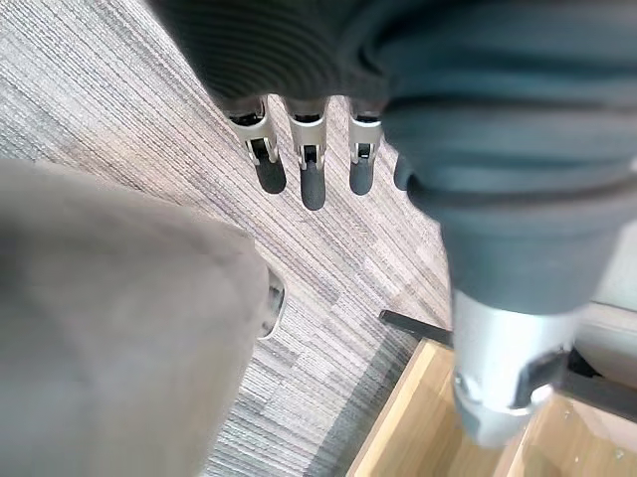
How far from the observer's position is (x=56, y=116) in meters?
0.319

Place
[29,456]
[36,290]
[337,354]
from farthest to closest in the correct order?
1. [337,354]
2. [36,290]
3. [29,456]

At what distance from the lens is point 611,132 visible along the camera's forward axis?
0.124 ft

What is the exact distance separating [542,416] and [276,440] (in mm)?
366

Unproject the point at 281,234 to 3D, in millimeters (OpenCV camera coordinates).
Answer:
(-70, -19, 460)

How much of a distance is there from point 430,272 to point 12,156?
0.649 metres

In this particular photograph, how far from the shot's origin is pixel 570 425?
32.9 cm

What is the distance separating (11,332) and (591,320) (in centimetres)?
79.3

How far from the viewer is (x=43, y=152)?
0.316 metres

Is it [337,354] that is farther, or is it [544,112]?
[337,354]

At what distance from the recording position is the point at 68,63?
31.9cm

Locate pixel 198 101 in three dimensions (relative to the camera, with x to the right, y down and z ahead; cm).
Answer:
(-16.3, -18.4, 38.5)

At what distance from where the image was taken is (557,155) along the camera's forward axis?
0.129ft

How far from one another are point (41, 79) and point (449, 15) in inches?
17.26

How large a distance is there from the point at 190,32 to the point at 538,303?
8.2cm

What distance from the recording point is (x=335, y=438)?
1.742 feet

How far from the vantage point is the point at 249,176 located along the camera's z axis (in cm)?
42.7

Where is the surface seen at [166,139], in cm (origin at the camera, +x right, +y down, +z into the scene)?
(-19.6, -13.1, 37.0)

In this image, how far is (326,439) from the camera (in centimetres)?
52.1

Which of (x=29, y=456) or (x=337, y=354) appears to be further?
(x=337, y=354)

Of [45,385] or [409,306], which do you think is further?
[409,306]

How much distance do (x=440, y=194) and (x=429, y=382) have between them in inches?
20.04

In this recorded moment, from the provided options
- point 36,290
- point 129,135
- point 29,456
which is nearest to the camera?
point 29,456
